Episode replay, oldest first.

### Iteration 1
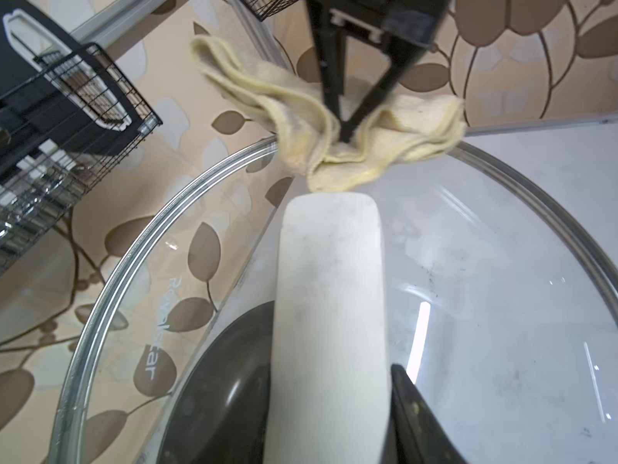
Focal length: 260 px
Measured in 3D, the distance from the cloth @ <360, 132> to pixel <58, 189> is 0.300 m.
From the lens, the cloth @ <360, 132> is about 0.158 m away.
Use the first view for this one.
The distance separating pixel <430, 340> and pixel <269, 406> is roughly 0.325 m.
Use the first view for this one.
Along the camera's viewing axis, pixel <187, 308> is 0.549 m out.

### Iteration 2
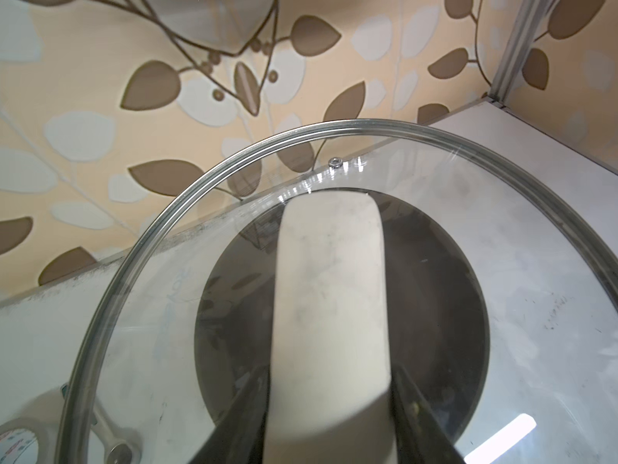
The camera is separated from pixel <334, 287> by 0.086 m.

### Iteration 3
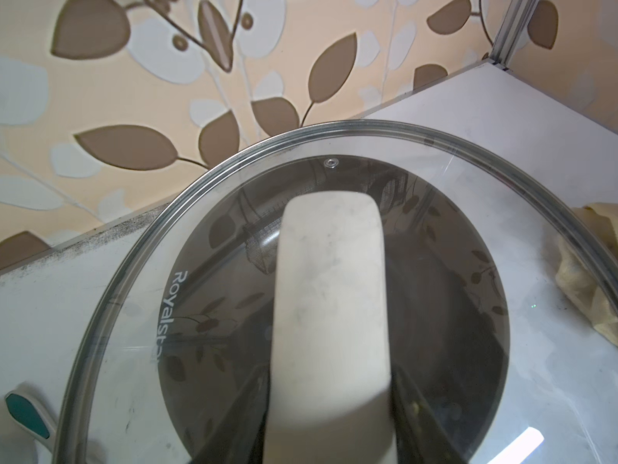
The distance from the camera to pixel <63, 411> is 0.140 m.
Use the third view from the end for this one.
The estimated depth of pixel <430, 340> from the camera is 0.333 m.
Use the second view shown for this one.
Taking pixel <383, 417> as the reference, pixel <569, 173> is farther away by 0.356 m.
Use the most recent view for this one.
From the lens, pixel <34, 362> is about 0.334 m away.
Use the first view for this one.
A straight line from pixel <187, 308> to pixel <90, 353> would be 0.360 m long.
